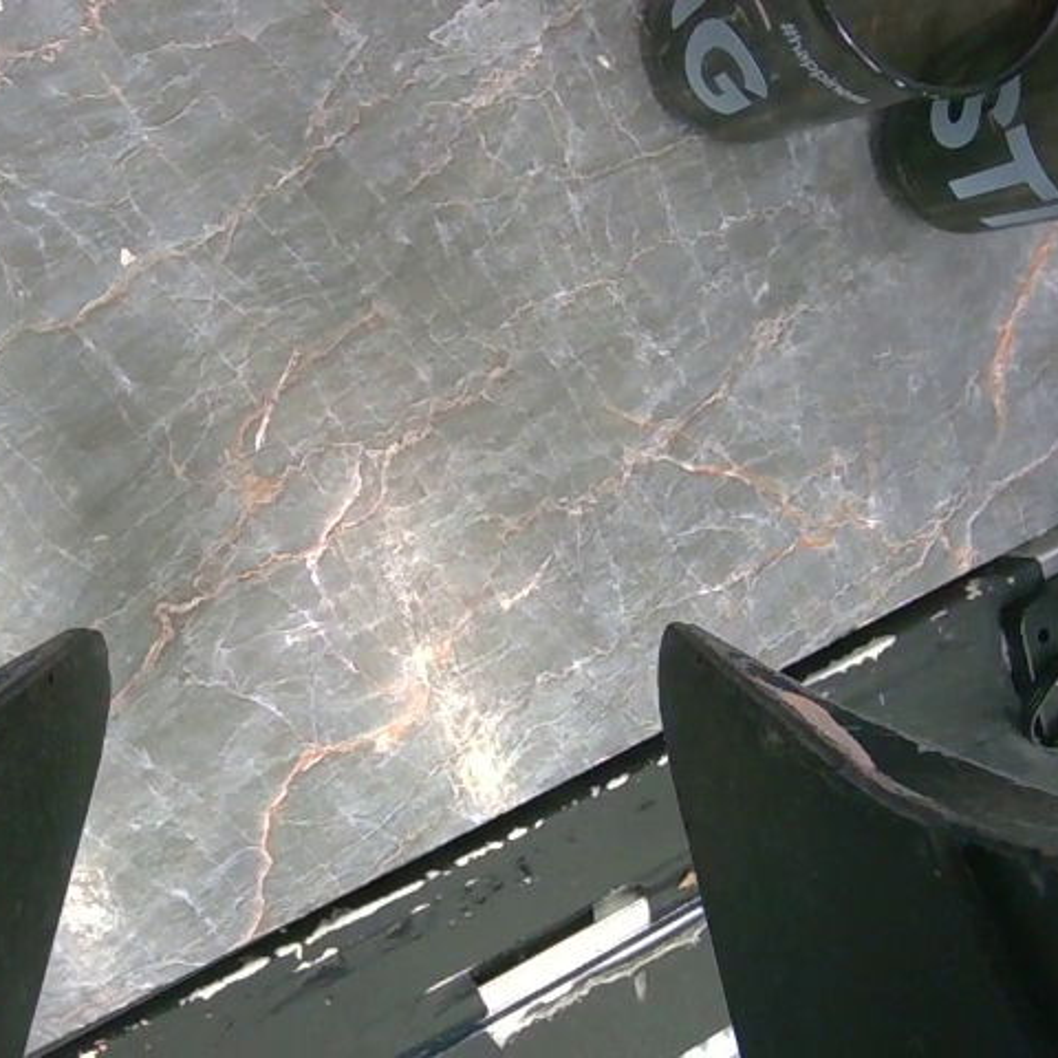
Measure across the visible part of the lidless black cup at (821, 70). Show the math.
True size ≈ 10.7 cm
Edge pixels: (646, 70), (1017, 70)
Size in pixels = 1017 − 646 = 371 px
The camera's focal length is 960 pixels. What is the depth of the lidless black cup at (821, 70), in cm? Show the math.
Depth = focal length × true size / size in pixels = 960 × 10.7 / 371 = 27.7 cm
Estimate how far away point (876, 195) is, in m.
0.35
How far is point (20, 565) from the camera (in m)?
0.28
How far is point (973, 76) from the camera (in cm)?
24.7
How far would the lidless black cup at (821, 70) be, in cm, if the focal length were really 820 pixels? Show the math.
Depth = focal length × true size / size in pixels = 820 × 10.7 / 371 = 23.6 cm
